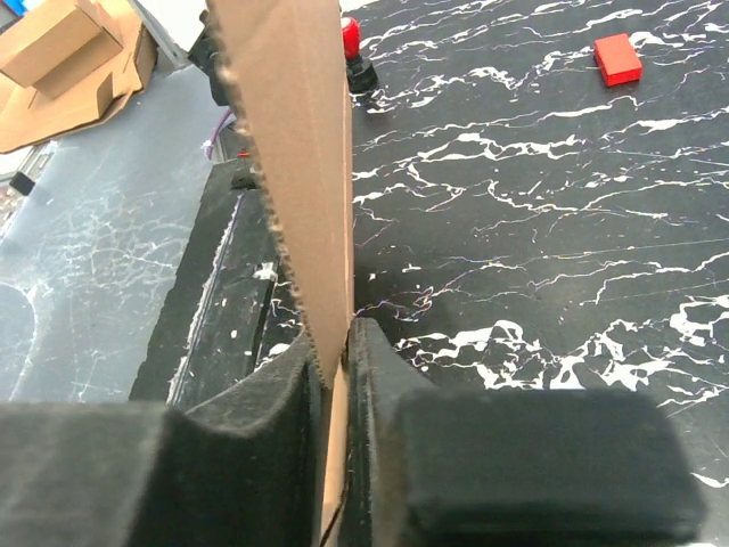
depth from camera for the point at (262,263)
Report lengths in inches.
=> Around 17.5 inches
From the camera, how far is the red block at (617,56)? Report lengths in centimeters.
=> Around 42.1 centimeters
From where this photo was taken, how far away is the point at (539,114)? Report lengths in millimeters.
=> Around 432 millimeters
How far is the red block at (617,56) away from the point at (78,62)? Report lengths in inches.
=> Around 34.6 inches
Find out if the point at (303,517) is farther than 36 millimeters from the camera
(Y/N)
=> Y
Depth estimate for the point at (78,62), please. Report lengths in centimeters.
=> Around 81.1 centimeters
